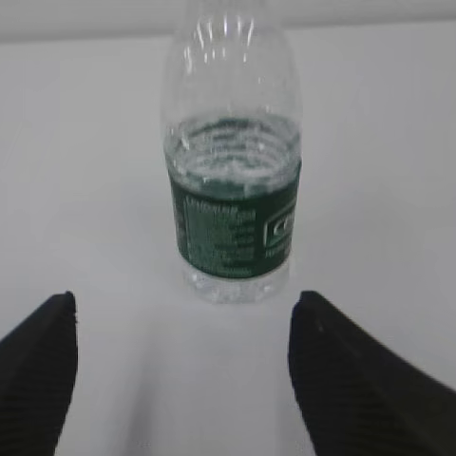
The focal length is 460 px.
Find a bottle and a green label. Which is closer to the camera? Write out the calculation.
Bottle: pixel (231, 114), depth ~ 19.6 cm
Green label: pixel (229, 237), depth ~ 21.8 cm
Depths: 19.6 < 21.8
Answer: bottle
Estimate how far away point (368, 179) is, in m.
0.33
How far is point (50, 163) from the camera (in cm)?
37.8
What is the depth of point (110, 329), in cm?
25.1
